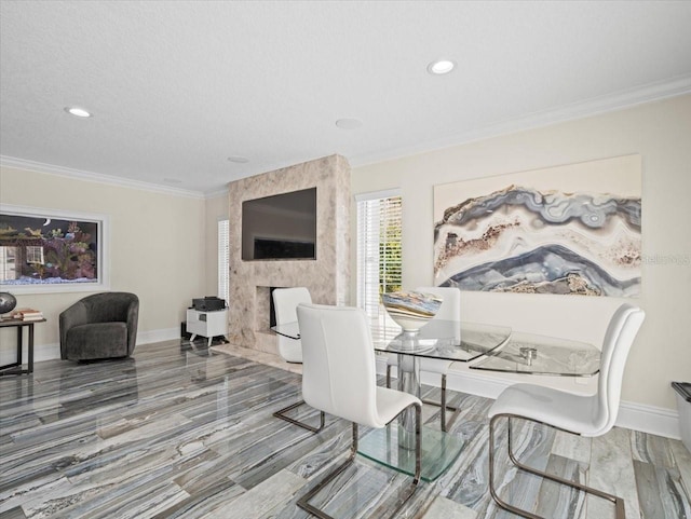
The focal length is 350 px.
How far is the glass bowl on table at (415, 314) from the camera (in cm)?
221.5
